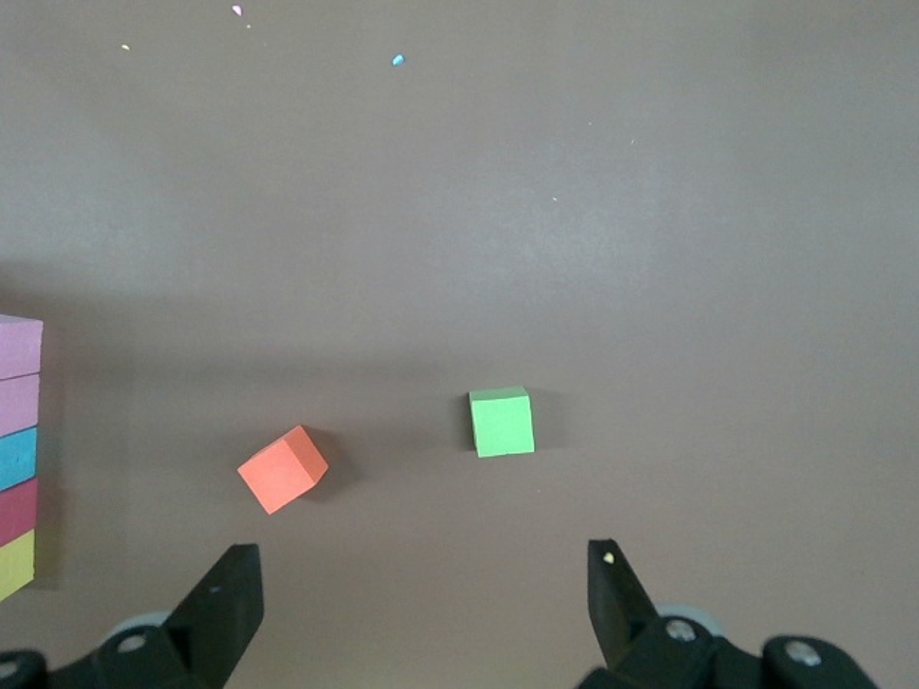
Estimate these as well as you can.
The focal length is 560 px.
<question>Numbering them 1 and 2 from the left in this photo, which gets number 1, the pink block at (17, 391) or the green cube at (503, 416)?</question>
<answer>the pink block</answer>
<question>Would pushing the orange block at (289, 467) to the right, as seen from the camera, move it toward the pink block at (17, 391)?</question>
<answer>no</answer>
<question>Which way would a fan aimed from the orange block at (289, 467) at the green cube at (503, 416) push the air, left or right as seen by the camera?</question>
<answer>right</answer>
